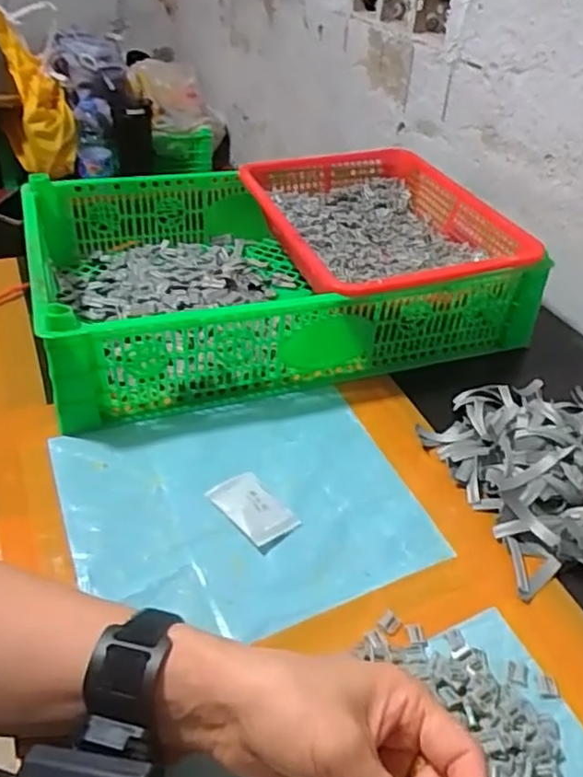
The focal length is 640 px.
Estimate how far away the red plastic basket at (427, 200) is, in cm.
69.6
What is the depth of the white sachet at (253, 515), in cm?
46.4
